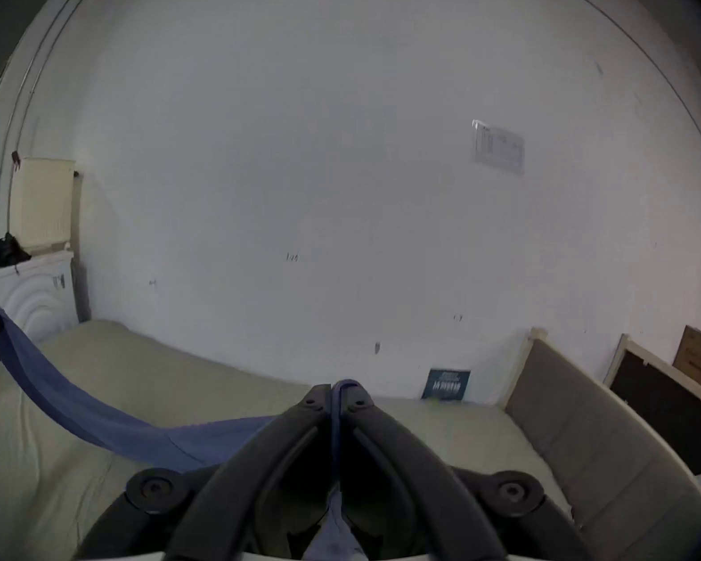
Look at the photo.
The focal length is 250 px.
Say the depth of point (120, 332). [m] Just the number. 0.849
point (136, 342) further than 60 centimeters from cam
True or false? True.
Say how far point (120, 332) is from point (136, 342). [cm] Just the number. 15.1
